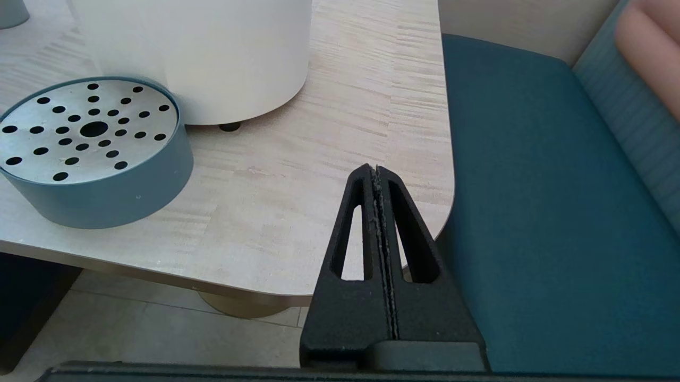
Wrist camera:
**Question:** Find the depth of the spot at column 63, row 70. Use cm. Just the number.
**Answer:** 35.4

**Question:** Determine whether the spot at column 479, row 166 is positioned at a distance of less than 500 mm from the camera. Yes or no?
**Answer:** no

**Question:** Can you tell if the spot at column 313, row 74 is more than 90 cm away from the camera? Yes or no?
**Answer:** no

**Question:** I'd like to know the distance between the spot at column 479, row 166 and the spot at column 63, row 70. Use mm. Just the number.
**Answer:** 655

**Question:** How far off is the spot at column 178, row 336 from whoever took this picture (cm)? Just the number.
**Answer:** 87.3

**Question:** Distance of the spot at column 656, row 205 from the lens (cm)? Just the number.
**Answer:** 64.1

